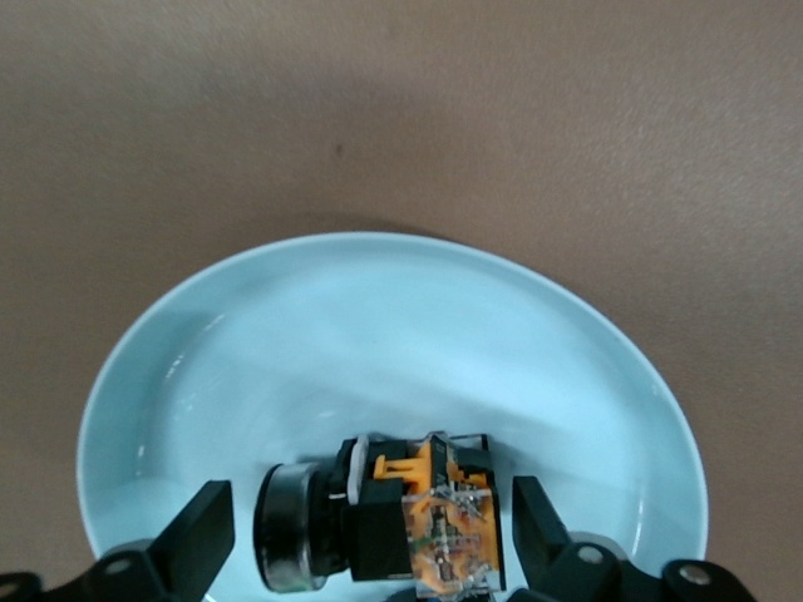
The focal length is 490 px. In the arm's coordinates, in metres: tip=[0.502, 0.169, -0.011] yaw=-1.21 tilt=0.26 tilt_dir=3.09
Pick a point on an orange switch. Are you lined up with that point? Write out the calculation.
Orange switch: at (420, 517)
Going straight down, the gripper lands at: (374, 490)
Gap right in the picture ≈ 0.017 m
Gap up in the picture ≈ 0.018 m, ignoring height (the point only appears below the landing spot because of the viewpoint)
Picture right, in the arm's axes = (cos(yaw), sin(yaw)) = (cos(-1.21), sin(-1.21)) = (0.353, -0.936)
Picture up, in the arm's axes = (-sin(yaw), cos(yaw)) = (0.936, 0.353)
Move = gap right · picture right + gap up · picture up = 0.017 · (0.353, -0.936) + 0.018 · (0.936, 0.353) = (0.023, -0.010) m
Goal = tip + move = (0.502, 0.169) + (0.023, -0.010) = (0.525, 0.159) m
Length of the move = √(0.023² + (-0.010)²) = 0.025 m
Lined up (within 0.02 m)? 0.025 ≥ 0.02, so no
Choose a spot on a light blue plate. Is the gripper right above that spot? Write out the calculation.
Light blue plate: at (377, 326)
Going straight down, the gripper lands at: (374, 490)
Gap right in the picture ≈ 0.004 m
Gap up in the picture ≈ 0.061 m
Picture right, in the arm's axes = (cos(yaw), sin(yaw)) = (cos(-1.21), sin(-1.21)) = (0.353, -0.936)
Picture up, in the arm's axes = (-sin(yaw), cos(yaw)) = (0.936, 0.353)
Move = gap right · picture right + gap up · picture up = 0.004 · (0.353, -0.936) + 0.061 · (0.936, 0.353) = (0.059, 0.018) m
Goal = tip + move = (0.502, 0.169) + (0.059, 0.018) = (0.561, 0.187) m
Length of the move = √(0.059² + 0.018²) = 0.062 m
Lined up (within 0.02 m)? 0.062 ≥ 0.02, so no
